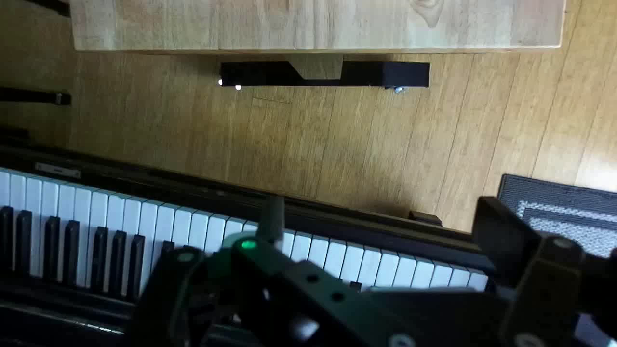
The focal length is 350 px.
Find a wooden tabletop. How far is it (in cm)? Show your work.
Pixel: (313, 26)
Edges: (73, 26), (563, 26)
Size in the image = 563 - 73 = 490 px
Real size: about 60.8 cm
Depth = focal length * real size / size in the image = 350 * 60.8 / 490 = 43.4 cm
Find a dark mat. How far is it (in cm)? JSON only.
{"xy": [569, 211], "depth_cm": 117.9}
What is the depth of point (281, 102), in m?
1.241
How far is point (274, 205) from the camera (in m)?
0.149
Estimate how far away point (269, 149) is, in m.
1.272
